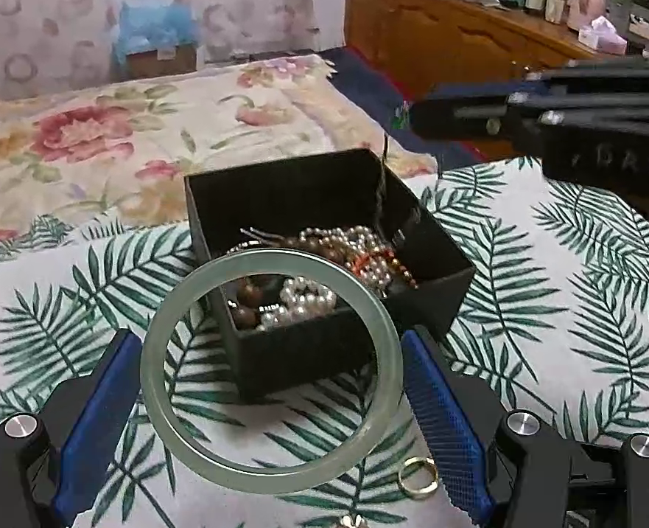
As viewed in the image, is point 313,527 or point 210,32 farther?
point 210,32

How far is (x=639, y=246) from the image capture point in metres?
0.35

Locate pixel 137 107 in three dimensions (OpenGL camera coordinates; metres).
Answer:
(-0.489, 0.408, -1.068)

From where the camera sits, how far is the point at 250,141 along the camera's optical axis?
976 millimetres

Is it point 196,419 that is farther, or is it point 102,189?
point 102,189

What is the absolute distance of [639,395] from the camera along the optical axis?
0.23 m

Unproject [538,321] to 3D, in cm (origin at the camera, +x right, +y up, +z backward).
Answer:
(14.2, -4.0, -27.7)

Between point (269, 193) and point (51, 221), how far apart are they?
51.9cm

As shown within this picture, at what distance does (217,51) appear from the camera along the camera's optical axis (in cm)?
190.2

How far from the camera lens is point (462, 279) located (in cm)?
22.5

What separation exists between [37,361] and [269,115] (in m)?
0.97

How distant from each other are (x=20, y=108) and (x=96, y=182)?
527 mm

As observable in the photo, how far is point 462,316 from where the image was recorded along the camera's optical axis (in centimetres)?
27.7

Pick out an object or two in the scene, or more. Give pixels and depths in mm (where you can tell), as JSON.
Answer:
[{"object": "leaf-print cloth", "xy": [532, 307], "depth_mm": 287}, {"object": "black box", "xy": [308, 357], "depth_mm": 213}, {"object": "pale green bangle", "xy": [270, 371]}, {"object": "gold ring", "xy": [418, 476]}]

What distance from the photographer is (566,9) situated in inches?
52.03

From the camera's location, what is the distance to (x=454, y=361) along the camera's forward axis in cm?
25.2

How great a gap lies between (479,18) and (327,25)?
94.7cm

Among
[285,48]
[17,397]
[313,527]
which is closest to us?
[313,527]
